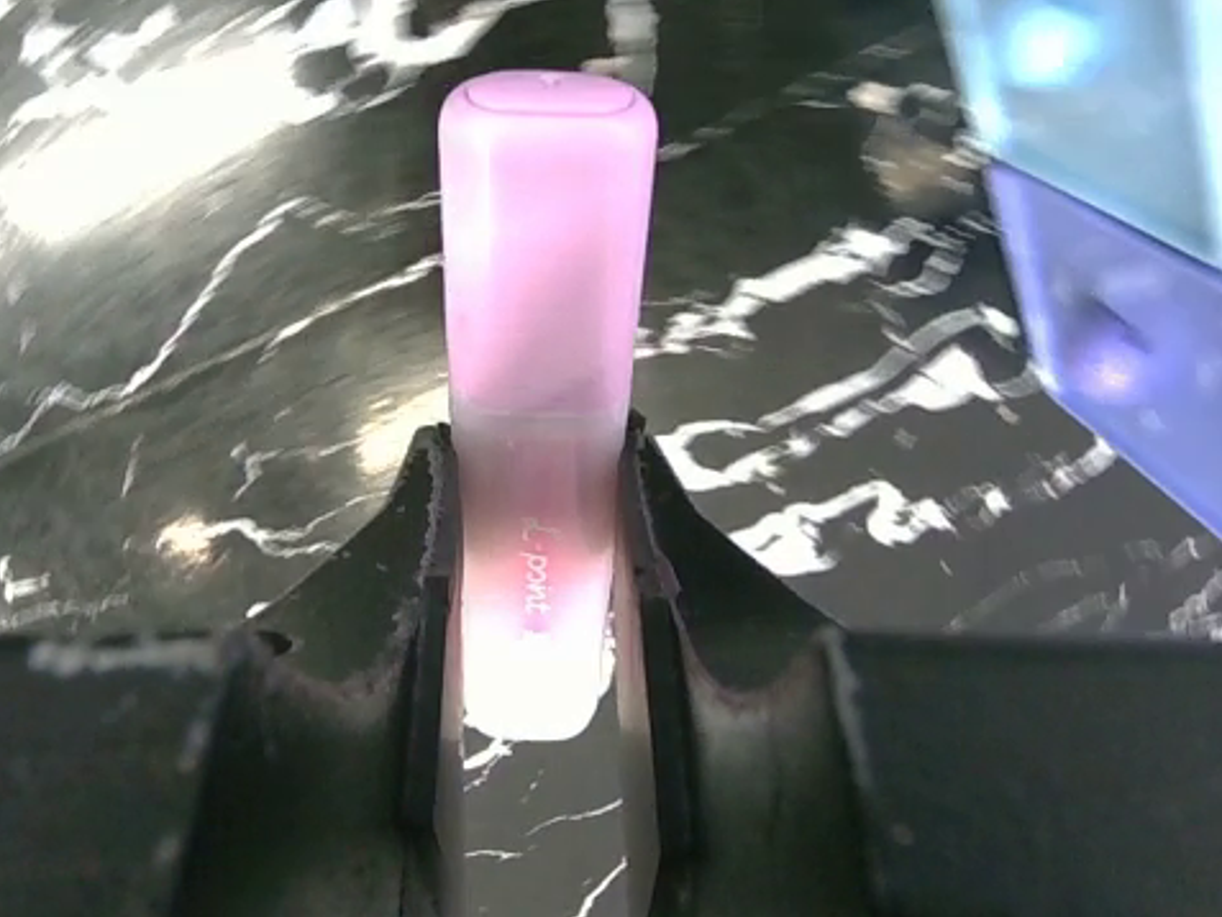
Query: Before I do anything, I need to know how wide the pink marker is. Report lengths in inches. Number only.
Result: 0.9
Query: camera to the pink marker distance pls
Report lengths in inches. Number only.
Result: 4.6
